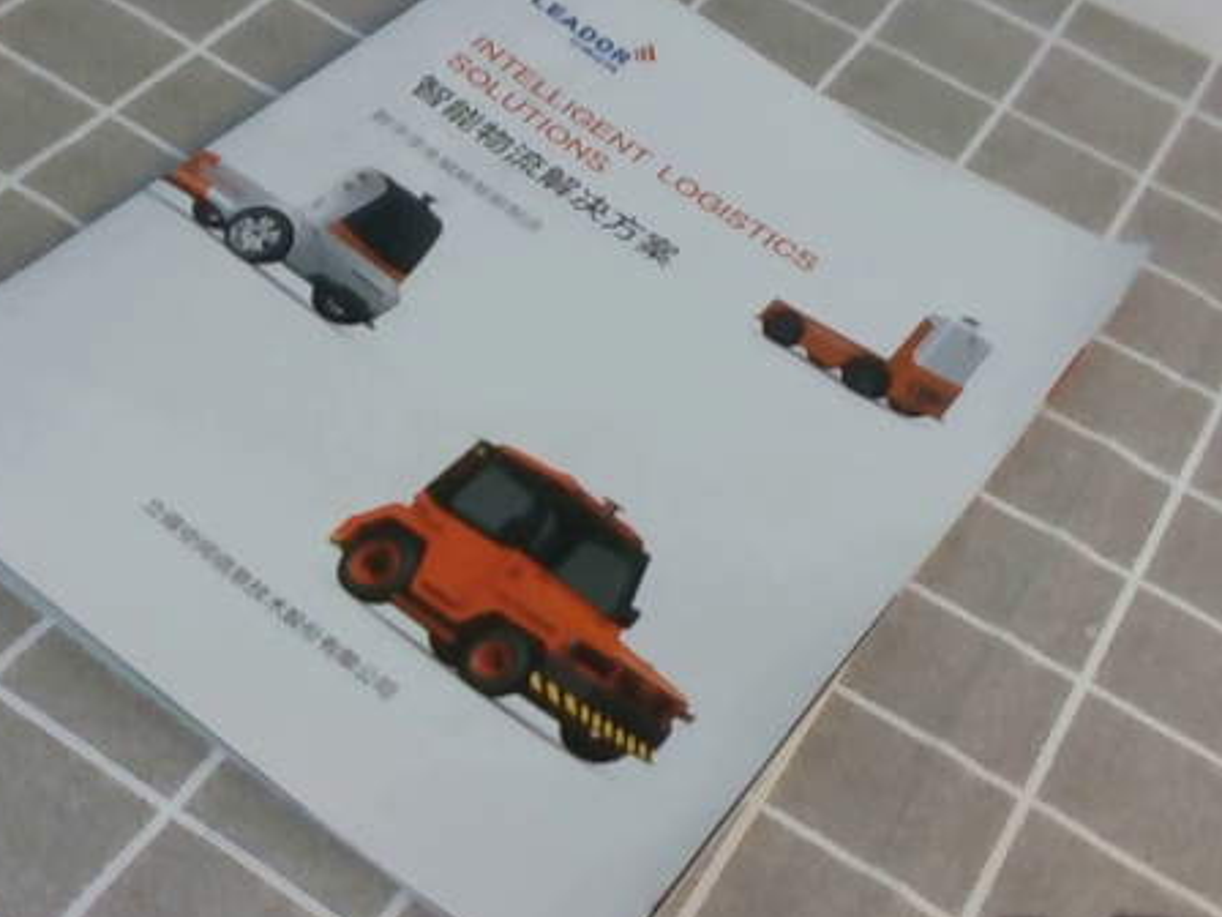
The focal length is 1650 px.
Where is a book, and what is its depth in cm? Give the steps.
Position in the image: (519, 427)
Edge pixels: (213, 142), (862, 637)
Size in pixels = sqrt((862 - 213)^2 + (637 - 142)^2) = 816 px
Actual size: about 21.6 cm
Distance = focal length * actual size / size in pixels = 1650 * 21.6 / 816 = 43.7 cm
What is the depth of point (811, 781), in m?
0.370
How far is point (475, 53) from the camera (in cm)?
49.5
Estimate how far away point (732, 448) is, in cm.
42.4
